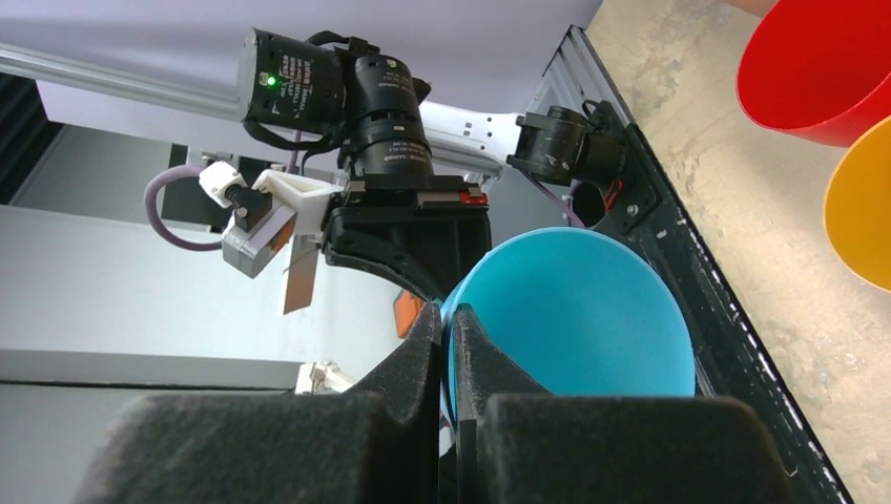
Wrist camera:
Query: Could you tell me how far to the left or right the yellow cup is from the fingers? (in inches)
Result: 7.6 in to the right
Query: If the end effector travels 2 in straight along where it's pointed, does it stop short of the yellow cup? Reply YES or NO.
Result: YES
